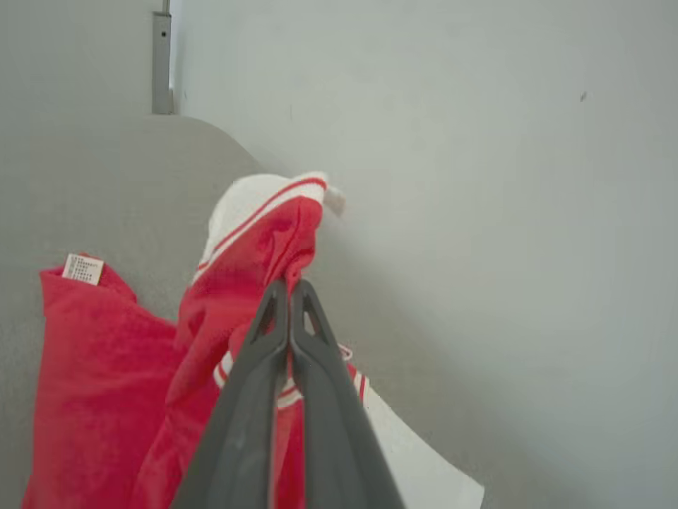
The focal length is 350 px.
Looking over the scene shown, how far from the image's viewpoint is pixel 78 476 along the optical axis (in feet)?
0.517

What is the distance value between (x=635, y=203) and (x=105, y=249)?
1.532 feet

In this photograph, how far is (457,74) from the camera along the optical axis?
40.7 centimetres

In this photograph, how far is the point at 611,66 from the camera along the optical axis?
314 millimetres

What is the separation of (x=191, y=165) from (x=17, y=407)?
0.990 ft

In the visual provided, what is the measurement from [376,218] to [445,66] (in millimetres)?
217

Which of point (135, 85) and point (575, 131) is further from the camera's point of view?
point (135, 85)

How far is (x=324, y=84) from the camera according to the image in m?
0.549

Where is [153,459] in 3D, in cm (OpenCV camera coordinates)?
(-9.7, 10.8, 17.1)

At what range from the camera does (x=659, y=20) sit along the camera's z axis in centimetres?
28.5

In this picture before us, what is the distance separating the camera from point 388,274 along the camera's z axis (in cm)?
54.6

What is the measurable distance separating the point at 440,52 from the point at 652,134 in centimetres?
22.5

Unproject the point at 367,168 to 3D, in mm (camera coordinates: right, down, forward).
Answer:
(42, -129, 527)

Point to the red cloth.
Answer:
(244, 283)

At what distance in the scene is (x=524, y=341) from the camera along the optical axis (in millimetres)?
426

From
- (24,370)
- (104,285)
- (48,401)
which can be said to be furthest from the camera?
(104,285)

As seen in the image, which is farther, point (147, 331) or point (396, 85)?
point (396, 85)

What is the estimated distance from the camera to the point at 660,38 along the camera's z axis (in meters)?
0.287
